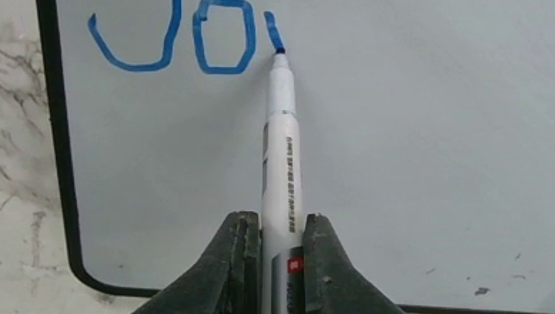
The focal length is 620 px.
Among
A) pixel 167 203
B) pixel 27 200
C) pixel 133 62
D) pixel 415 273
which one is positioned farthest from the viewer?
pixel 27 200

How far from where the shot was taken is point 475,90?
0.205m

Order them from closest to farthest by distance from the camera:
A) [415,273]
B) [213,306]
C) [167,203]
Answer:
1. [213,306]
2. [167,203]
3. [415,273]

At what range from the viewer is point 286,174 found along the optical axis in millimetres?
154

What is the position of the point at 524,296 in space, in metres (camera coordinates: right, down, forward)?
(0.116, 0.065, 0.285)

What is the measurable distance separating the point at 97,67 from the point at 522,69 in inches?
5.42

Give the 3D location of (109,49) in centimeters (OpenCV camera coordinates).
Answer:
(-5.2, -3.4, 19.5)

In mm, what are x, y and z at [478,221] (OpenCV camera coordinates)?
(82, 27, 250)

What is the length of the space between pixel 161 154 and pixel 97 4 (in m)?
0.060

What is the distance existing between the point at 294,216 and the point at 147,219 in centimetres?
11.3

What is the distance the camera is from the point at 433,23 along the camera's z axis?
0.188 metres

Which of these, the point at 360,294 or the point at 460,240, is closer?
the point at 360,294

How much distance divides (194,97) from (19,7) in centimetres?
17.0

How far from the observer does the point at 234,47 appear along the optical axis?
0.636ft

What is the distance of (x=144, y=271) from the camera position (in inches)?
10.53

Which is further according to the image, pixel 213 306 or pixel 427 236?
pixel 427 236

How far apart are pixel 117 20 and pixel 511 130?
0.453 feet

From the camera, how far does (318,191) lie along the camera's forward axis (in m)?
0.237

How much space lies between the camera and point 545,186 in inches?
9.28

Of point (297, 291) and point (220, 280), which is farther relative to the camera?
point (297, 291)

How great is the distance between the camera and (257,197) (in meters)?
0.238

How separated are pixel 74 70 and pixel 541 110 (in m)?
0.157

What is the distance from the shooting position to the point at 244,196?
238mm
